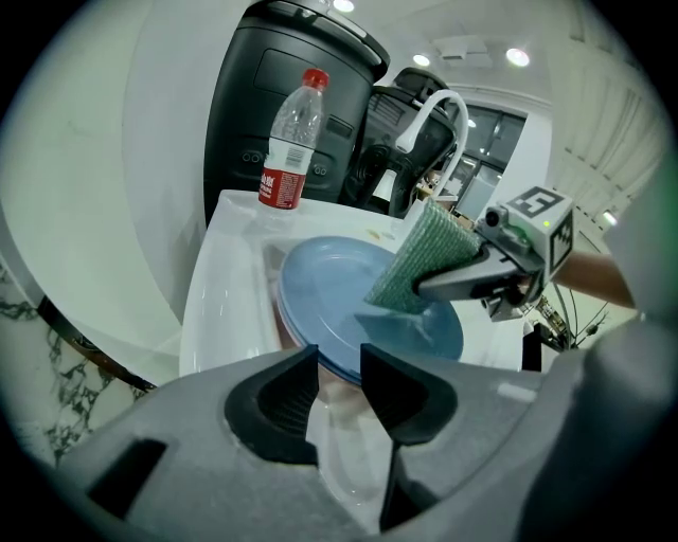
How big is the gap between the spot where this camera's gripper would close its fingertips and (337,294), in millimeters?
98

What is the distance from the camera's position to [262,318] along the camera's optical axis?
5.01 inches

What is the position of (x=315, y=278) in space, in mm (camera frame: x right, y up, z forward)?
(-31, -14, 207)

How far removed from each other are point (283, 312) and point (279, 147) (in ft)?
0.632

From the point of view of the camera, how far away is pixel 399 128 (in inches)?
24.23

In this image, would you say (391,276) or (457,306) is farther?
(457,306)

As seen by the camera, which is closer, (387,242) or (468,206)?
(387,242)

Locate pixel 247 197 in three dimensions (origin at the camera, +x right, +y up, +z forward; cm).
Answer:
(-16.1, 12.6, 24.7)

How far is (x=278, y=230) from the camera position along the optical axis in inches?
9.40

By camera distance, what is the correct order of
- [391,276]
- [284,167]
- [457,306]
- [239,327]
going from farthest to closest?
[457,306], [284,167], [391,276], [239,327]

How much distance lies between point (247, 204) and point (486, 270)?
33.5cm

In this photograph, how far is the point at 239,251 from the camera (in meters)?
0.169

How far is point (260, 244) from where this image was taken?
7.82 inches

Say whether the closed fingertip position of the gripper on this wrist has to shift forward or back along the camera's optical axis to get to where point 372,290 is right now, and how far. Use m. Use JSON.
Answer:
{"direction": "forward", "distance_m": 0.060}

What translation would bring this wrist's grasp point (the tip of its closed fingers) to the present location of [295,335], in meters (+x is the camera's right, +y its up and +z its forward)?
(-0.044, -0.003, 0.015)

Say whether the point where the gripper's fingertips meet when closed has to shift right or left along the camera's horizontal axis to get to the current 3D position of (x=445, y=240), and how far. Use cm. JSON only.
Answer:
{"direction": "right", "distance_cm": 8.9}

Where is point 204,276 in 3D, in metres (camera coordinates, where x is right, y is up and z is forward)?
(-0.120, -0.008, 0.120)

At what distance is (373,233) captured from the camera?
0.379 metres

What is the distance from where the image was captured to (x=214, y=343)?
89mm

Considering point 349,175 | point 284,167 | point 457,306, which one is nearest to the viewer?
point 284,167

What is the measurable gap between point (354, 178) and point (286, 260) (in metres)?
0.838

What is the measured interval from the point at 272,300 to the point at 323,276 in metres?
0.083

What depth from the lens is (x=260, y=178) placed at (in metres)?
0.422

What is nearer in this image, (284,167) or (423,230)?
(423,230)

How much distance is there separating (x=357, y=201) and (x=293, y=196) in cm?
71.8

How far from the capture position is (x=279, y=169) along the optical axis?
0.591 feet

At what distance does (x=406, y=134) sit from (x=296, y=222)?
0.779 feet
